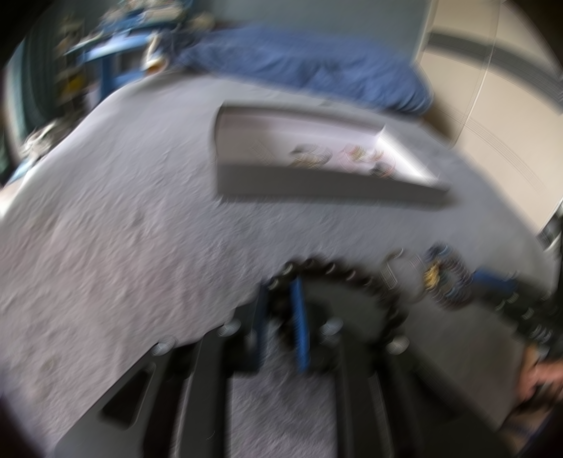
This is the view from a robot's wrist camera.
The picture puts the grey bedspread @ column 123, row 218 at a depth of 14.1 centimeters.
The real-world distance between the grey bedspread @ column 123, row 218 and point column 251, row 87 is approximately 64.5 centimeters.
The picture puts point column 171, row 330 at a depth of 9.7 centimeters.
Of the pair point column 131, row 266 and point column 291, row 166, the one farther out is point column 291, row 166.
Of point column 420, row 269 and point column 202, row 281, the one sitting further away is point column 420, row 269.
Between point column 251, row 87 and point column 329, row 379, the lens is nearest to point column 329, row 379.
